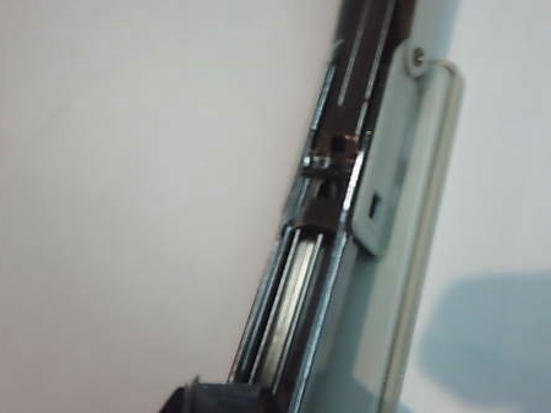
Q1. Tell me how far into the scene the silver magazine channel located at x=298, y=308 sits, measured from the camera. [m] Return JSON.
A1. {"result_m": 0.119}

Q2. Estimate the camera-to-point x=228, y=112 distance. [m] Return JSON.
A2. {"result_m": 0.182}

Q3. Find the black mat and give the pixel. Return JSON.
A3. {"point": null}

